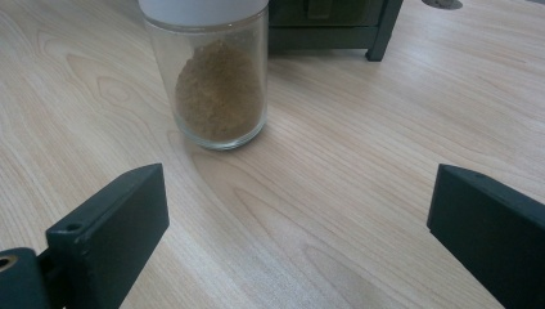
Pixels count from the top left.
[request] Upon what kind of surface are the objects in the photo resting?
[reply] The objects are resting on a light surface with a wood-grain pattern.
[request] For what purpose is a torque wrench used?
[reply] A torque wrench is used to tighten a fastener to a specified torque.
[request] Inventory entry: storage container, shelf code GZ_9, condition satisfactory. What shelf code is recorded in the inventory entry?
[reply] The shelf code is GZ_9.
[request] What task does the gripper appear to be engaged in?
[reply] The gripper appears to be open and empty near some objects, although its exact task cannot be determined from the photo.
[request] Need to know if the point at (72, 101) is further from the camera than the point at (354, 280).
[reply] Yes
[request] What's the length of the vector from the point at (61, 140) to the white-capped jar @ (219, 83)?
[reply] Going straight from the point at (61, 140) to the white-capped jar @ (219, 83) covers 5.0 inches.
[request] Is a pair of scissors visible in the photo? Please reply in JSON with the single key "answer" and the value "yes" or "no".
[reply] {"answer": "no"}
